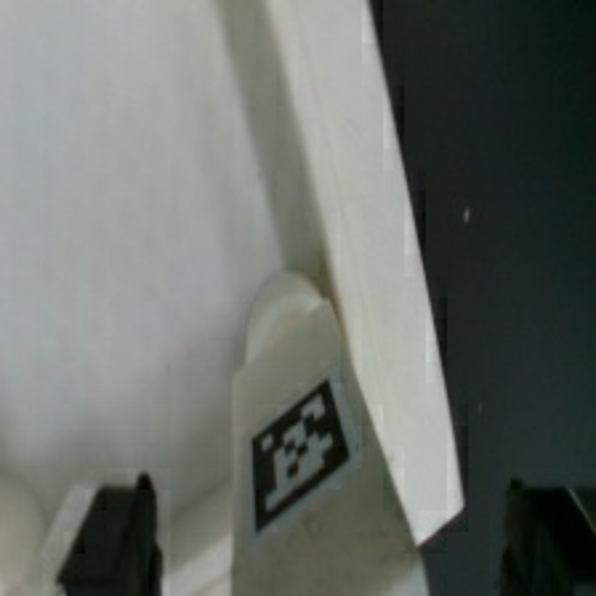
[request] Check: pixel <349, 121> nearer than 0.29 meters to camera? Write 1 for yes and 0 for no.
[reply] 1
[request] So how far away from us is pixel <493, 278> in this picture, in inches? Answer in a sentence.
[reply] Relative to the camera, pixel <493, 278> sits at a depth of 6.6 inches.
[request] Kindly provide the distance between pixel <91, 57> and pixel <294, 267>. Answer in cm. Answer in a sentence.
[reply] The Euclidean distance from pixel <91, 57> to pixel <294, 267> measures 8.0 centimeters.
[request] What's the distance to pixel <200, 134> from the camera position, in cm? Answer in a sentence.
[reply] From the viewpoint of this photo, pixel <200, 134> is 14.8 centimeters away.
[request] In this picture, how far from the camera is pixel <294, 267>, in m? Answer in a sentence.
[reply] In camera coordinates, pixel <294, 267> has a depth of 0.157 meters.
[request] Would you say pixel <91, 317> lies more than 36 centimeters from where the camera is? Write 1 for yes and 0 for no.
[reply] 0
